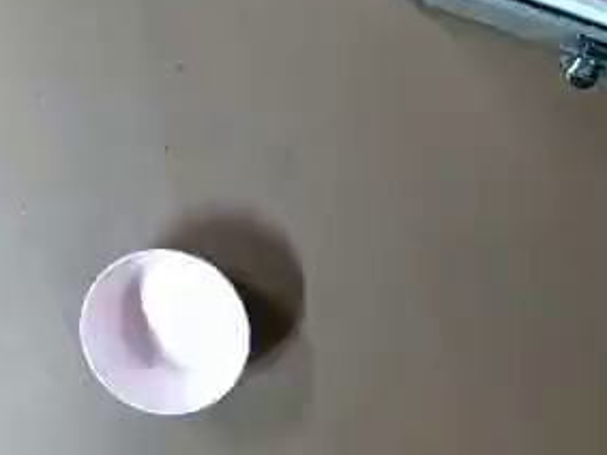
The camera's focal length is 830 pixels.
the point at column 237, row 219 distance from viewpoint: 61.6 cm.
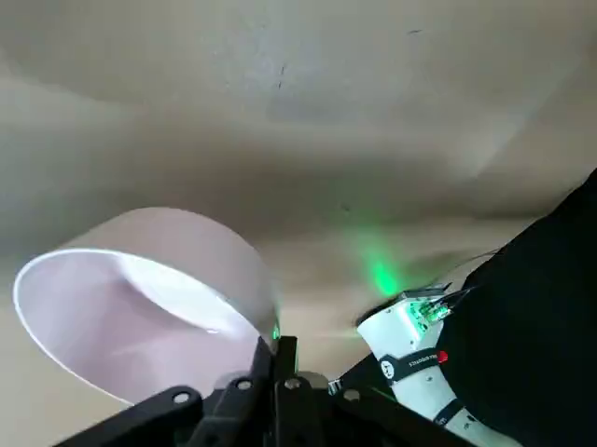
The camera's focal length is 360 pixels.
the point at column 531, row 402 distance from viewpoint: 69.1 cm.
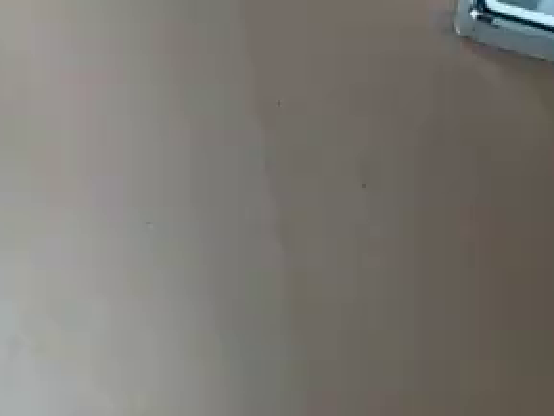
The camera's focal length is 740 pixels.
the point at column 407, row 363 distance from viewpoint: 65.0 cm.
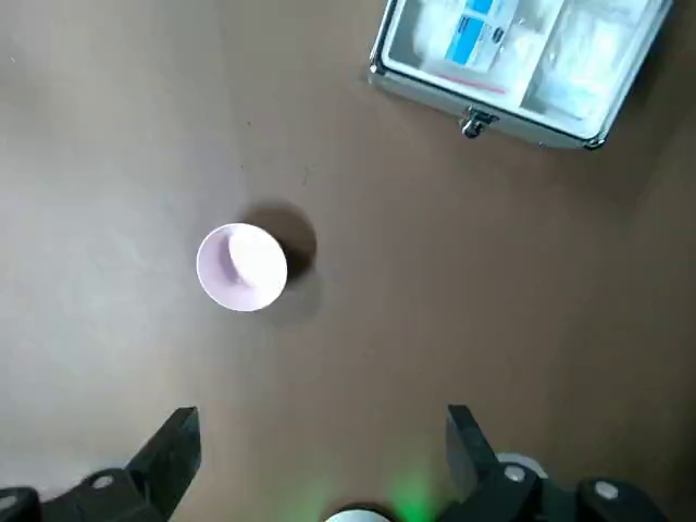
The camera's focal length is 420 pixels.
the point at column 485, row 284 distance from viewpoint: 59.4 cm.
